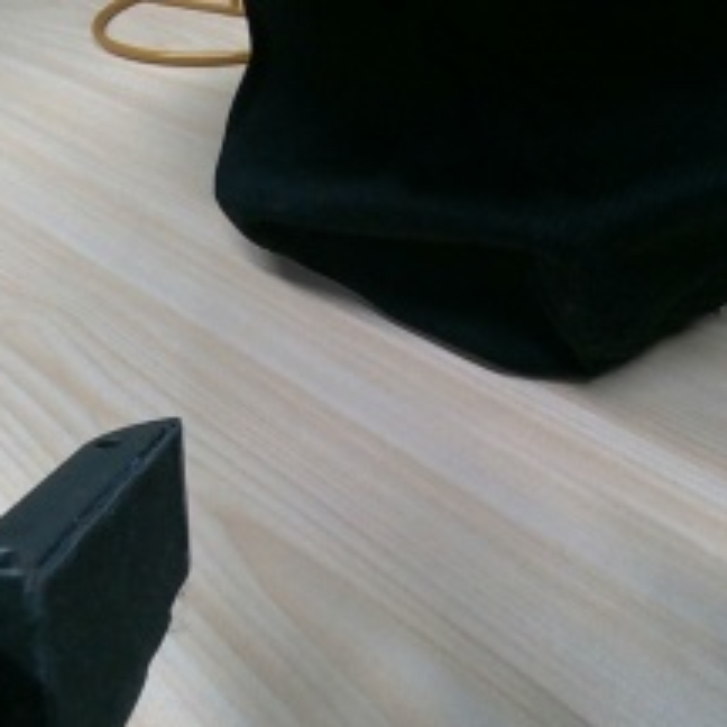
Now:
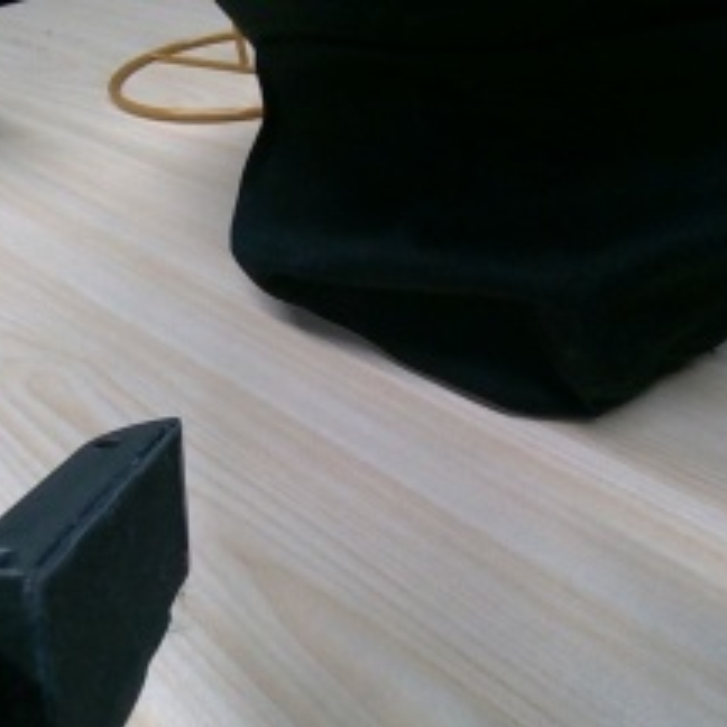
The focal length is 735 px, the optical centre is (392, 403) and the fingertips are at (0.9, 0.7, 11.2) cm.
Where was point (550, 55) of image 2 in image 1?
out of view
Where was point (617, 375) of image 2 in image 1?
[617, 333]
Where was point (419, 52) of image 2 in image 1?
out of view
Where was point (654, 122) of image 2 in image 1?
[668, 58]
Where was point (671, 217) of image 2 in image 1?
[682, 163]
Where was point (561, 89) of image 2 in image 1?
[568, 20]
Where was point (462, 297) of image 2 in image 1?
[456, 247]
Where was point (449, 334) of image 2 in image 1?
[441, 287]
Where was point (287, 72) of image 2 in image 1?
[276, 6]
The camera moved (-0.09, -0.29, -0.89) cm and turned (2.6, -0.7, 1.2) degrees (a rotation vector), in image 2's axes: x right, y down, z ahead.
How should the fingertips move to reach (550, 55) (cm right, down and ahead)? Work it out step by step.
Match in image 1: out of view, so can't triangulate
Depth by eye ≈ 14.5 cm
Right of the camera = (x - centre x) × depth / focal length = (550 - 392) × 14.5 / 735 = 3.1 cm
Down from the camera = (y - centre y) × depth / focal length = (55 - 403) × 14.5 / 735 = -6.9 cm
Offset = (right, down, depth) - fingertips = (3.1, -6.9, 14.5) - (0.9, 0.7, 11.2) = (2.2, -7.6, 3.3) cm
Between the fingers? no
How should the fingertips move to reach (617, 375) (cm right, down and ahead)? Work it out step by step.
Match in image 1: (617, 333)
Lens distortion: small
With the camera's turn undone = (617, 333) rotated by (-2.6, 0.7, -1.2) degrees = (625, 362)
Shift in y = 362 - 375 = -13 px
Pixels from centre = 362 - 403 = -41 px
Depth = (focal length × move down - pixels from centre × move ahead) / shift = (735 × (-0.29) - (-41) × (-0.89)) / (-13) = (-213.15 - 36.49) / (-13) = -249.64 / (-13) = 19.2 cm
Right of the camera = (x - centre x) × depth / focal length = (617 - 392) × 19.2 / 735 = 5.9 cm
Down from the camera = (y - centre y) × depth / focal length = (375 - 403) × 19.2 / 735 = -0.7 cm
Offset = (right, down, depth) - fingertips = (5.9, -0.7, 19.2) - (0.9, 0.7, 11.2) = (5.0, -1.4, 8.0) cm
Between the fingers? no
